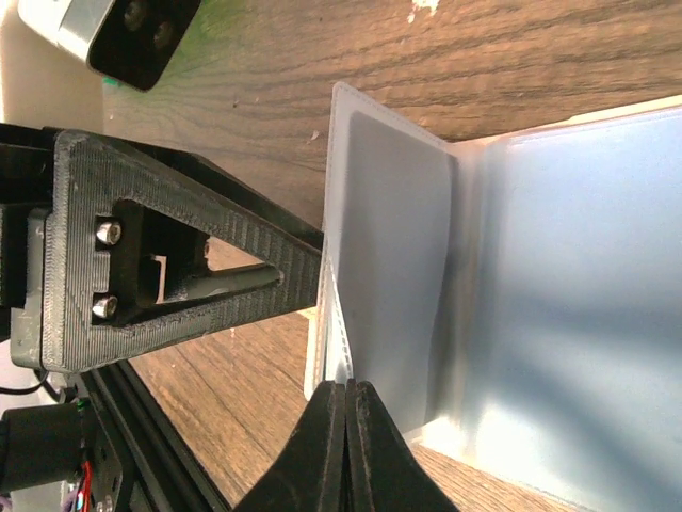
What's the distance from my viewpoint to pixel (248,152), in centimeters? 25.0
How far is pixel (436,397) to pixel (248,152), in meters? 0.179
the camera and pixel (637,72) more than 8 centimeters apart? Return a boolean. true
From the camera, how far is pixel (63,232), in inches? 4.2
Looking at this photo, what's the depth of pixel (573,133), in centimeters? 11.7
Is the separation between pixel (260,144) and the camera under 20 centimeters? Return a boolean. false
